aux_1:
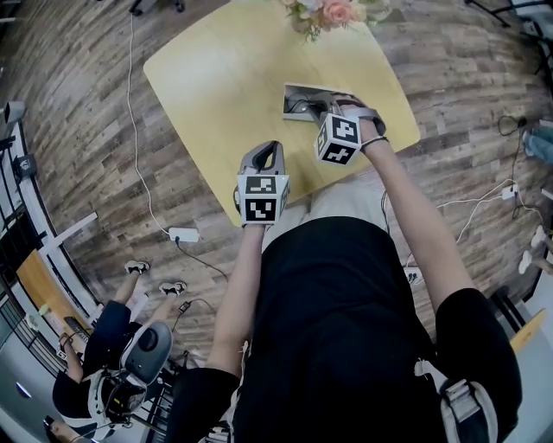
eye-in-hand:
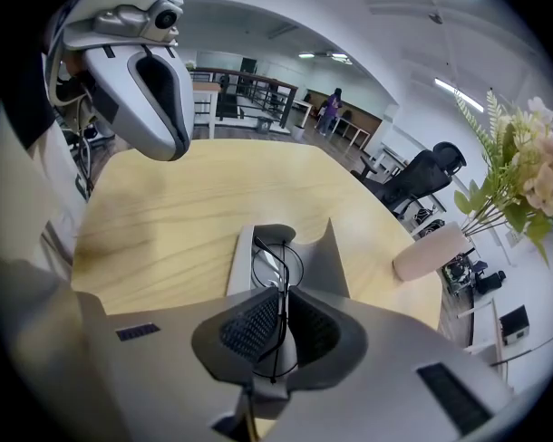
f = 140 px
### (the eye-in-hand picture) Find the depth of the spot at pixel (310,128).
3.919 m.

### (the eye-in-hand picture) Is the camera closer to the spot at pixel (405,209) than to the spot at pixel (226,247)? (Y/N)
N.

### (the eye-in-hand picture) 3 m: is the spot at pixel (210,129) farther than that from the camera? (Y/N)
N.

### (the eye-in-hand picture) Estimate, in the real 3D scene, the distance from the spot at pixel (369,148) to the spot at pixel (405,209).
4.258 m.

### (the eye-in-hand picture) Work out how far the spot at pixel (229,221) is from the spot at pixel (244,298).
0.104 m.

